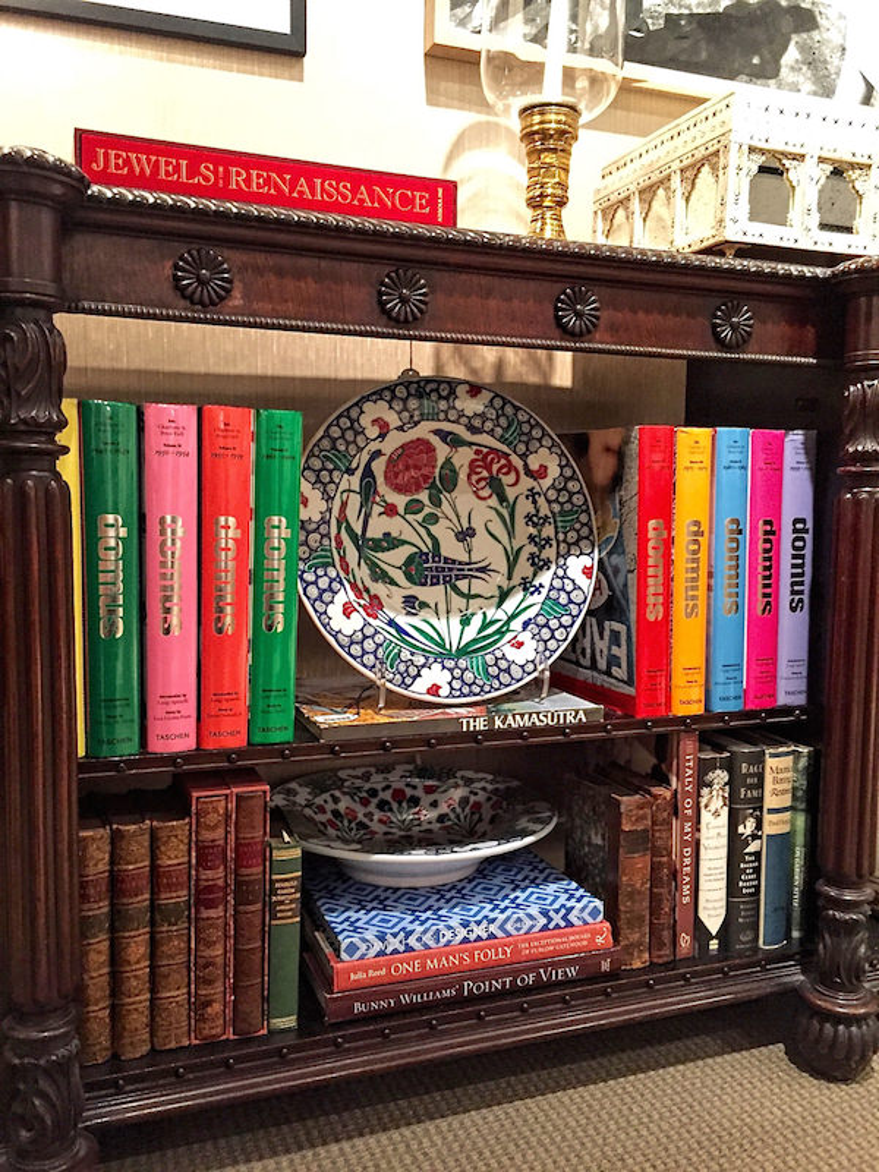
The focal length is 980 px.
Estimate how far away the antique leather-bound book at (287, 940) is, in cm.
101.4
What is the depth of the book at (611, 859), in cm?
115.3
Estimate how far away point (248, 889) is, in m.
1.002
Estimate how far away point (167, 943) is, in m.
0.963
